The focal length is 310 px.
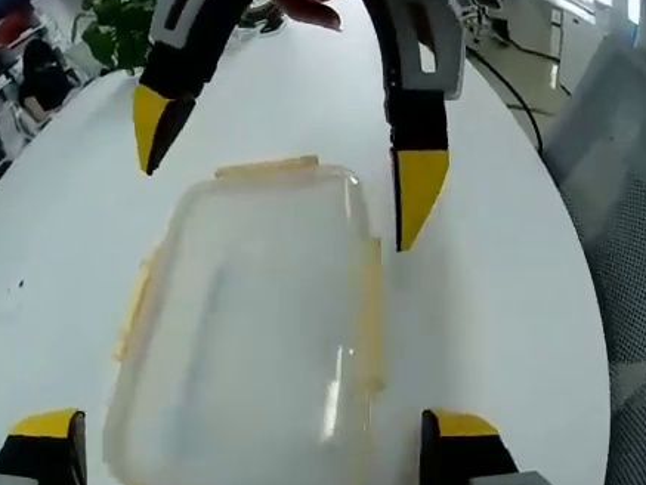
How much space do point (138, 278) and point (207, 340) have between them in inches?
3.80

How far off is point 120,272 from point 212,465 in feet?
0.621

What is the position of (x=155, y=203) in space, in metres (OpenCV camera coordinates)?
(-0.170, -0.043, 0.288)

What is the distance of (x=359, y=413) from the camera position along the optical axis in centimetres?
15.4

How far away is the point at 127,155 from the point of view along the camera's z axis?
37.1 cm

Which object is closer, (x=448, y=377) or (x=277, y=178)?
(x=448, y=377)

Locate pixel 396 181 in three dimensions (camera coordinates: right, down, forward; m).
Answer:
(0.031, -0.025, 0.124)

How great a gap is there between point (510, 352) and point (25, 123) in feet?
11.369

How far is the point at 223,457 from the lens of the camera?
0.141 meters

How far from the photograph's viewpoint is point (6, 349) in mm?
199

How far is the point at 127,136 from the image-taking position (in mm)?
413

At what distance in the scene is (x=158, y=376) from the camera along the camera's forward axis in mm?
177

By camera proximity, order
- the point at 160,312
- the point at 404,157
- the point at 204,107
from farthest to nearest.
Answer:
the point at 204,107 > the point at 160,312 > the point at 404,157

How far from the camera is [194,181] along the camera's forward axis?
298 millimetres

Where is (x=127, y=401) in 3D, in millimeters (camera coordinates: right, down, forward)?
(-133, 111, 166)

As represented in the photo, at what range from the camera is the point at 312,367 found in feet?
0.567

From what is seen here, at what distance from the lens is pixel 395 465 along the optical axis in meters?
0.133

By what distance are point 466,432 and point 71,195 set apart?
0.511 meters

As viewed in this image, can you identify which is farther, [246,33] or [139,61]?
[246,33]

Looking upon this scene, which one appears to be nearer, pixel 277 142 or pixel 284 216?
pixel 284 216

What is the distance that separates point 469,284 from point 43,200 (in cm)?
60.2

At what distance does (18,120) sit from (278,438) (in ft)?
11.228

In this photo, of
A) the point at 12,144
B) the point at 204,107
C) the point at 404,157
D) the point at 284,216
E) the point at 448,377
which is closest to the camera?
the point at 404,157
